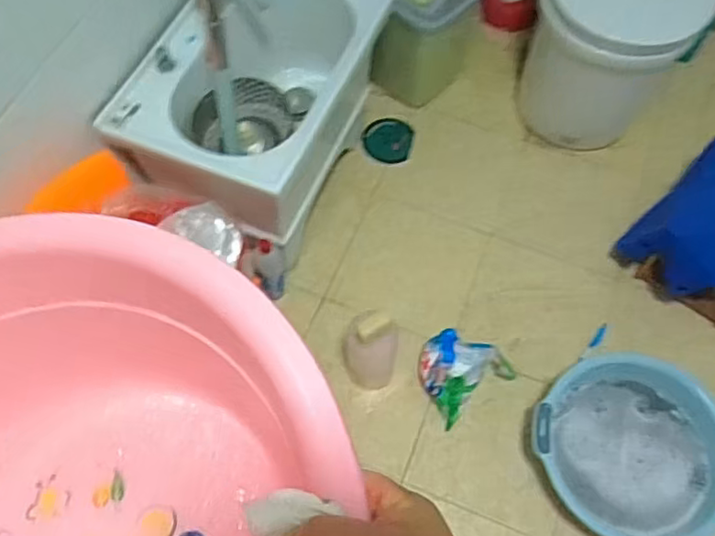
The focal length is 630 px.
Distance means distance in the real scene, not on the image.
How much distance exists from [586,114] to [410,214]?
0.510m

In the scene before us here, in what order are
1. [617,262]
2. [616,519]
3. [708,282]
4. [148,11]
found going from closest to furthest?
[148,11]
[616,519]
[708,282]
[617,262]

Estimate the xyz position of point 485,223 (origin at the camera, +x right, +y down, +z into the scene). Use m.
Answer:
(0.334, -0.117, 1.642)

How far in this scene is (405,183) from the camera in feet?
5.605

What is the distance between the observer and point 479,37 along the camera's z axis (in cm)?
191.8

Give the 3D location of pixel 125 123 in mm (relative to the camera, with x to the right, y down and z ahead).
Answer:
(-432, -270, 1170)

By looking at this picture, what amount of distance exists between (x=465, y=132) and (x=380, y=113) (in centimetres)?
24.1

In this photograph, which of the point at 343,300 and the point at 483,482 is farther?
the point at 343,300

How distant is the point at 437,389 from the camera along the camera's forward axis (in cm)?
138.4

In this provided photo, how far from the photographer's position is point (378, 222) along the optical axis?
5.445 feet

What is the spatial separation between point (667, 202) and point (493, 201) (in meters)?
0.418

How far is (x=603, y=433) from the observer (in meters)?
1.324

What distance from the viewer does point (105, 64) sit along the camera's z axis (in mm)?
1112

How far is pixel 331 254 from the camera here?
1606mm

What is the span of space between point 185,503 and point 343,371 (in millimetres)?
900

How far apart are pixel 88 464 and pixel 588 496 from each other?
3.514 feet

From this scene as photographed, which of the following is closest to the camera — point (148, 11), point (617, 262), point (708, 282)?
point (148, 11)

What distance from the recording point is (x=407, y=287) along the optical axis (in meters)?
1.516

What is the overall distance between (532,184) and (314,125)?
0.761m

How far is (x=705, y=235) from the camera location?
1.380 metres

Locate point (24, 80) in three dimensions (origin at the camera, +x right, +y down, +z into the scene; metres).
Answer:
(-0.523, -0.296, 0.989)

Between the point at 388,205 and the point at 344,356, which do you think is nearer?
the point at 344,356

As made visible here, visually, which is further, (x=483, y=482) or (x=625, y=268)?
(x=625, y=268)
